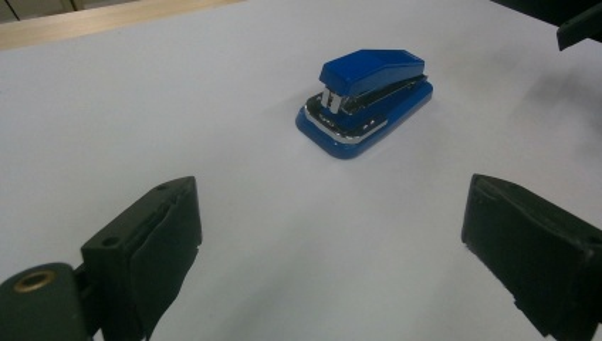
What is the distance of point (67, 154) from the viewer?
194mm

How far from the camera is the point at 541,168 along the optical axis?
240mm

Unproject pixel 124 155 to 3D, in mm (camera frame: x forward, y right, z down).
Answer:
(198, -114, -9)

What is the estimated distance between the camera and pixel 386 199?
201 millimetres

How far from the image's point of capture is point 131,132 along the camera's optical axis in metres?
0.212

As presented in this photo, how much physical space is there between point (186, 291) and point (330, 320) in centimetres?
7.1

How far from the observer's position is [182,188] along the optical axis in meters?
0.084

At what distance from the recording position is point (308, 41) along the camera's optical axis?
32.5 centimetres

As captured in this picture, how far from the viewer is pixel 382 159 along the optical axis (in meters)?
0.224

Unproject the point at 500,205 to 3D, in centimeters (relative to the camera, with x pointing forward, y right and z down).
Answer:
(7.7, 5.1, 0.9)

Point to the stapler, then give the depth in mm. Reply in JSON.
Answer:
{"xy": [367, 101], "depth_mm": 226}

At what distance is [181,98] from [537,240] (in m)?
0.238

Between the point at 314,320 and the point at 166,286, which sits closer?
the point at 166,286

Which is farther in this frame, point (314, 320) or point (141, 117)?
point (141, 117)

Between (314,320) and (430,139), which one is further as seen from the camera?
(430,139)

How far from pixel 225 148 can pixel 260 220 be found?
0.062 metres

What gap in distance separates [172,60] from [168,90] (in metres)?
0.045

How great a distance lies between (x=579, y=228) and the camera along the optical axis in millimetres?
64
